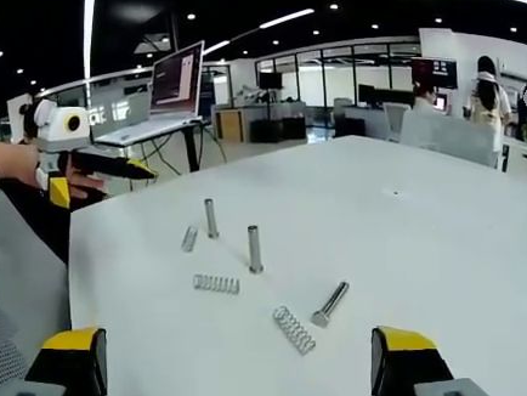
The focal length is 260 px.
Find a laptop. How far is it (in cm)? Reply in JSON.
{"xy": [174, 102], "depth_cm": 78.9}
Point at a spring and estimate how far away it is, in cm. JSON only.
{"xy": [203, 283], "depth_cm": 31.4}
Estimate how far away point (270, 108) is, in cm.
446.8
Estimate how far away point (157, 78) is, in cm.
86.6
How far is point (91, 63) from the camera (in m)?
3.902
